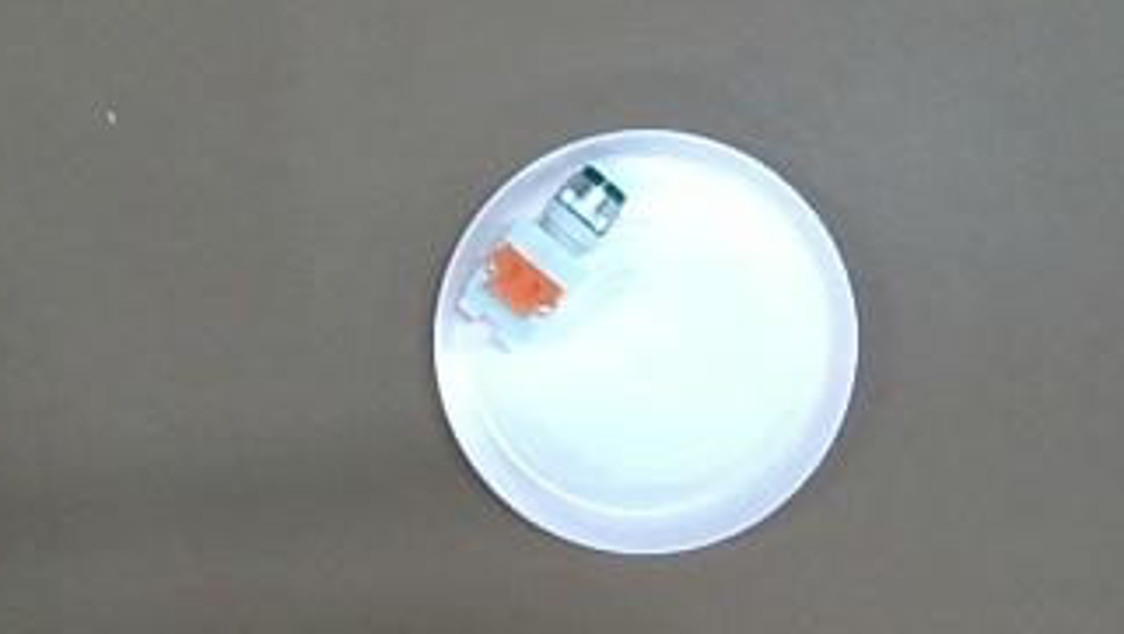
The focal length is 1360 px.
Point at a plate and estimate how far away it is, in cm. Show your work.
Location: (674, 404)
Endpoints: (435, 341), (856, 341)
Size in the image = 856 - 435 = 421 px
True size ≈ 18.4 cm
Distance = focal length * true size / size in the image = 1360 * 18.4 / 421 = 59.4 cm
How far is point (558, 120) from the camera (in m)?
0.60
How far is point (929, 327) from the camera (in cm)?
60.5
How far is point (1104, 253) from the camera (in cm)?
60.0
